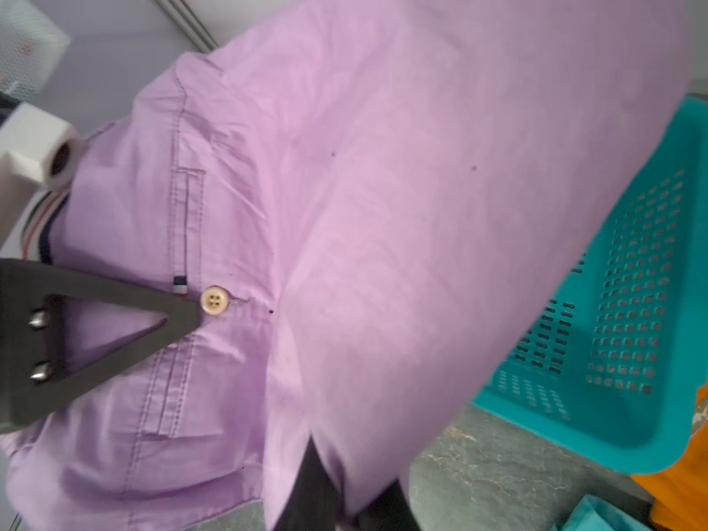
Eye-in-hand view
The distance from the camera to the spot at (324,487) is 0.06 m.
Straight-line distance, the spot at (252,254) to the spot at (548,358): 0.31 m.
The straight-line distance between the spot at (133,188) and the spot at (80,280) is 0.05 m.
Between the spot at (657,457) and the spot at (133,188), the nearer to the camera turns out to be the spot at (133,188).
Measured point to point, the spot at (62,372) and the spot at (324,487) are 0.13 m apart.
